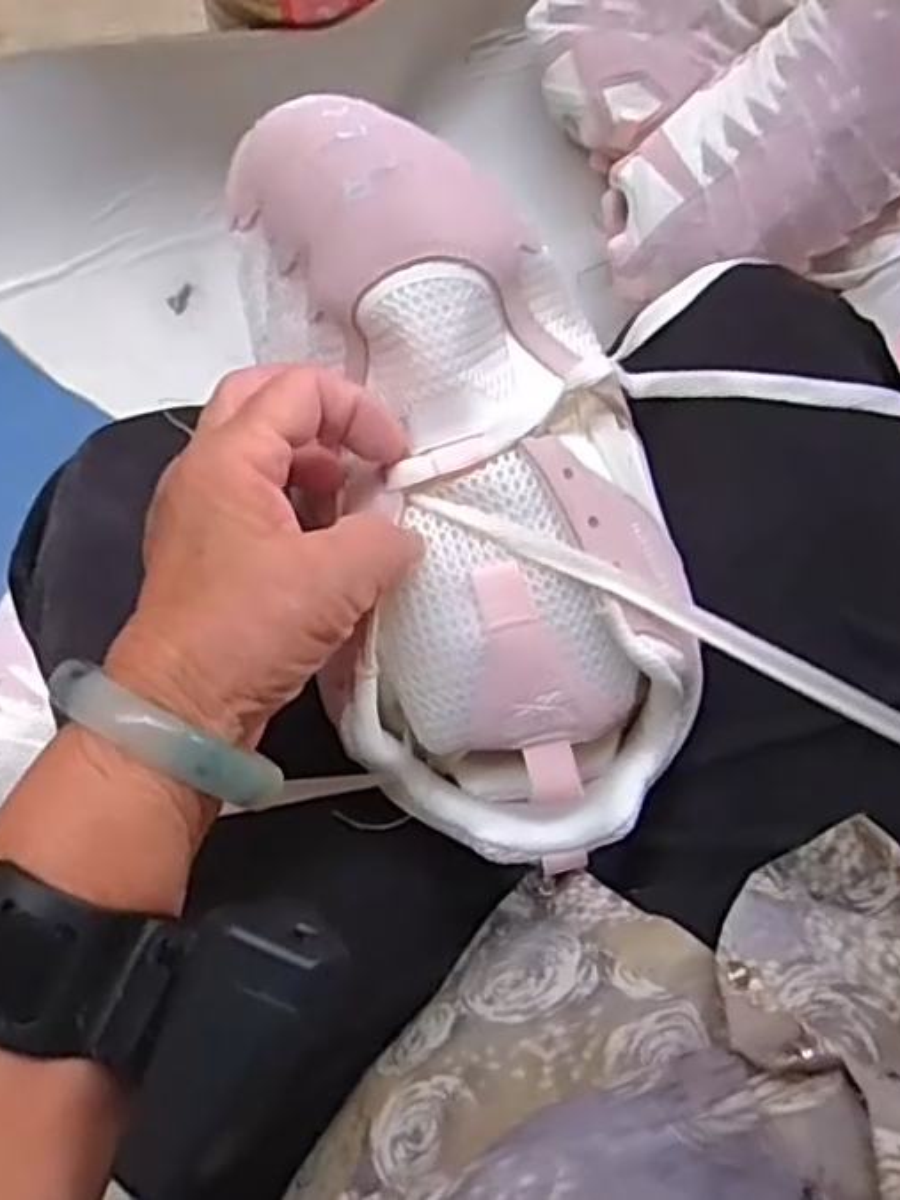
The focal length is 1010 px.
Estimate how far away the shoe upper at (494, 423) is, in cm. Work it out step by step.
Endpoints: (391, 113), (544, 870)
Actual span ≈ 25.6 cm
Span in pixels = √((544 - 391)² + (870 - 113)²) = 772 px
Depth = focal length × actual span / span in pixels = 1010 × 25.6 / 772 = 33.5 cm
